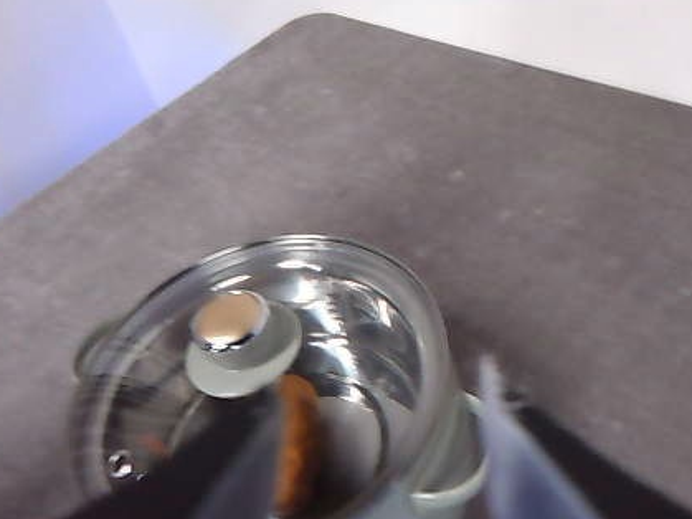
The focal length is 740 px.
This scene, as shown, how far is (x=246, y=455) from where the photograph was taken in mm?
98

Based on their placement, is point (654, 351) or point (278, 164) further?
point (278, 164)

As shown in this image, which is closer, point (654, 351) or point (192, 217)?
point (654, 351)

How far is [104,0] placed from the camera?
1.469 meters

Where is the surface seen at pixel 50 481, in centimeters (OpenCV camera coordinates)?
(-23.5, 17.8, 61.3)

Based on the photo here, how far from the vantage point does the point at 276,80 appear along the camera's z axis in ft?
3.194

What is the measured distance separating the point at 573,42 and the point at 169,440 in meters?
0.597

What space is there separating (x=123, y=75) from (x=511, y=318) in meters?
1.182

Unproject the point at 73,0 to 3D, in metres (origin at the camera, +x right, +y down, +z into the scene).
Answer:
(-0.508, -0.484, 1.427)

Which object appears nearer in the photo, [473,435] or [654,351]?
[473,435]

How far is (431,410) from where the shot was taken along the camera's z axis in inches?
16.23

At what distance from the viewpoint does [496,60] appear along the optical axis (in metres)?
0.898

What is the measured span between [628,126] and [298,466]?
1.669 feet

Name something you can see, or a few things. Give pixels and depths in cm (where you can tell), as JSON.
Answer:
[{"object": "potato", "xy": [293, 465]}, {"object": "lid", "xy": [357, 321], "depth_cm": 53.1}]

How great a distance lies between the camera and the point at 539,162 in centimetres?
74.8

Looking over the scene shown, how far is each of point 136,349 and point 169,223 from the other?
31.2 centimetres

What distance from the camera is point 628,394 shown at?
54.9cm

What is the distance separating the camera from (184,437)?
21.51 inches
